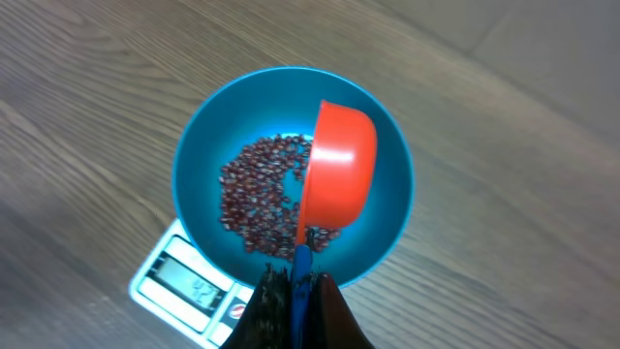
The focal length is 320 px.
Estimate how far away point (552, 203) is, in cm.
34.9
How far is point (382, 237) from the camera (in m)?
0.227
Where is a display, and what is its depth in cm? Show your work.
Position in the image: (181, 279)
Endpoints: (161, 266), (212, 299)
Size in the image = sqrt((212 - 161)^2 + (299 - 266)^2) = 61 px
Real size ≈ 5.2 cm
Distance = focal length * real size / size in the image = 320 * 5.2 / 61 = 27.3 cm
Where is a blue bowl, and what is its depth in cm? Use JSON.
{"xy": [263, 106], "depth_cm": 27.0}
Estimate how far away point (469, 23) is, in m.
0.378
